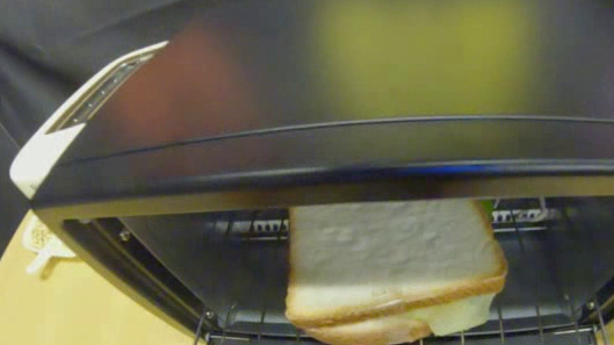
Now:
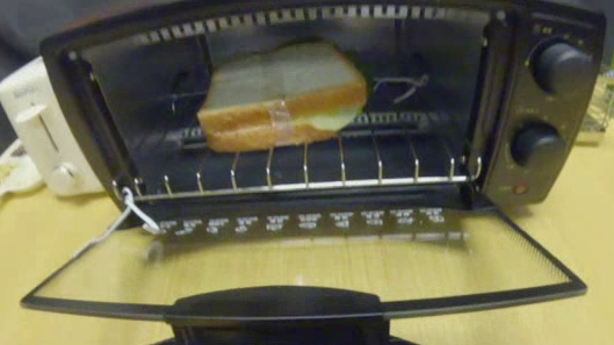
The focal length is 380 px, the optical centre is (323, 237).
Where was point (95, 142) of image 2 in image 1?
[142, 292]
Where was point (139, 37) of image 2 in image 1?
[176, 204]
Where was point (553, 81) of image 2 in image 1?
out of view
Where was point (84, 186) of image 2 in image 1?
hidden
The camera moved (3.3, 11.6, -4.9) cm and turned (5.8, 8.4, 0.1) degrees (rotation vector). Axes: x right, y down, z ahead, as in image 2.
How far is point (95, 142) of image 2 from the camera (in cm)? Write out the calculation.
Match in image 1: (142, 292)
Lens distortion: too large to triangulate
Estimated depth: about 20.1 cm
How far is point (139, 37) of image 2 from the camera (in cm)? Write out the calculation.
Match in image 1: (176, 204)
Lens distortion: too large to triangulate
Estimated depth: about 15.2 cm
